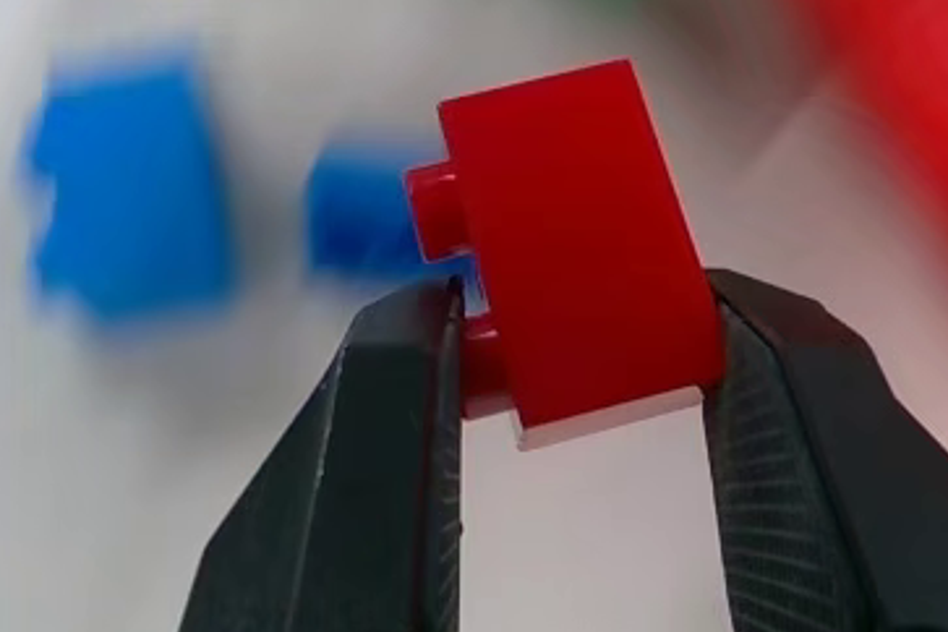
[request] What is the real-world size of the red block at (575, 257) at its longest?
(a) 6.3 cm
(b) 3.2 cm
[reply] (b)
